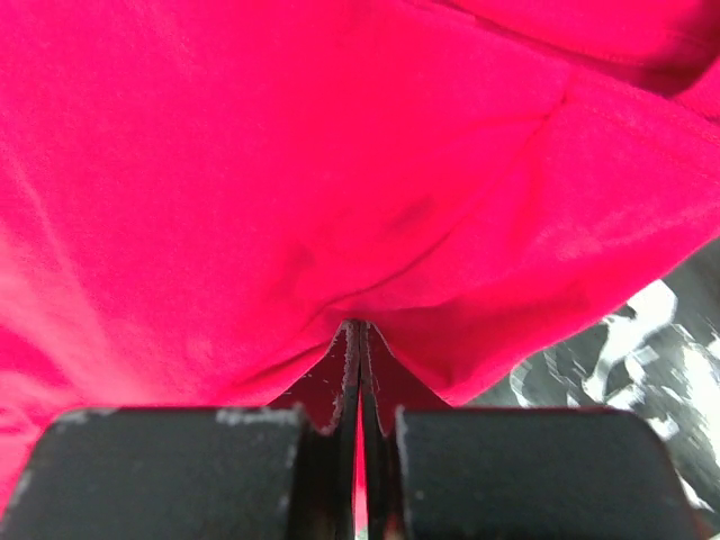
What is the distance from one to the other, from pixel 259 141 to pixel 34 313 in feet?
0.31

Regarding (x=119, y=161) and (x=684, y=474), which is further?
(x=684, y=474)

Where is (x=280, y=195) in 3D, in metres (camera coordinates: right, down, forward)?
(-0.026, -0.024, 0.135)

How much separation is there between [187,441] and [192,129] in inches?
4.64

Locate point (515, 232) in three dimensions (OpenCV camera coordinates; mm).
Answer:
(46, -13, 135)

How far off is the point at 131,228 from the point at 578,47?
0.466 ft

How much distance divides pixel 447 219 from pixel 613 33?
66 millimetres

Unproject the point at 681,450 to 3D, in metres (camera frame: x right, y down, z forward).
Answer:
(0.127, 0.071, 0.175)

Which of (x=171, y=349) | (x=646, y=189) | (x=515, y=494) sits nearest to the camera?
(x=515, y=494)

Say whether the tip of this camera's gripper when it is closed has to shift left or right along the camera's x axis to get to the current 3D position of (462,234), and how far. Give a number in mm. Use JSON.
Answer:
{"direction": "right", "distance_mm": 32}

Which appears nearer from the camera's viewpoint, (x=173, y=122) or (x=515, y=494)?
(x=515, y=494)

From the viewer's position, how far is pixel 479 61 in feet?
0.39

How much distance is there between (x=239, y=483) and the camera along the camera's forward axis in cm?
3.1

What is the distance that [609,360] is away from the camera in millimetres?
159

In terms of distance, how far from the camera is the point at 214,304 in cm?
14.5

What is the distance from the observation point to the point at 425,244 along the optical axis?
5.43 inches

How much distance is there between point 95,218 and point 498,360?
0.455 feet

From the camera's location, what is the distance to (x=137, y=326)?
0.485 ft

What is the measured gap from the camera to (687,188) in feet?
0.41

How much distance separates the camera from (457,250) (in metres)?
0.14

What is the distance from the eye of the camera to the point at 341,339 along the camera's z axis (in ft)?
0.41

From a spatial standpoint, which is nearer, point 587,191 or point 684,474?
point 587,191

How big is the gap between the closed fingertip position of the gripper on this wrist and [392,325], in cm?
1.1

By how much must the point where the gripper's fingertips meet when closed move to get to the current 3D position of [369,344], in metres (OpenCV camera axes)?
(0.003, -0.001, -0.031)

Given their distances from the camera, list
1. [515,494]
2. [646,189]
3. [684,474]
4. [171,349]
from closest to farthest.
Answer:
[515,494], [646,189], [171,349], [684,474]

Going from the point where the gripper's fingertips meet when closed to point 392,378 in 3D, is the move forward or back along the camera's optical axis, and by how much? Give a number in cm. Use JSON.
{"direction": "back", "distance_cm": 5.5}

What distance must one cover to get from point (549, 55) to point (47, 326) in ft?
0.58
